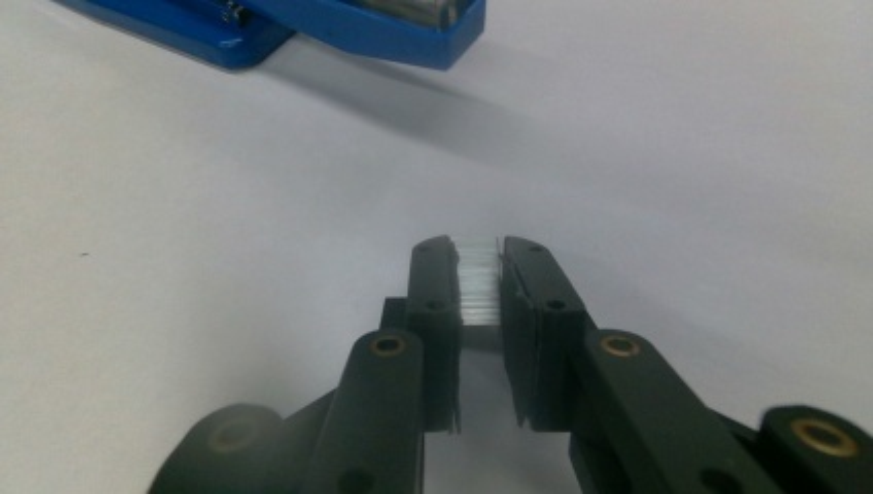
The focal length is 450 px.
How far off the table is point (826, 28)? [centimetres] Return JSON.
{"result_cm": 0}
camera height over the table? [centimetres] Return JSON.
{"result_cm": 11}
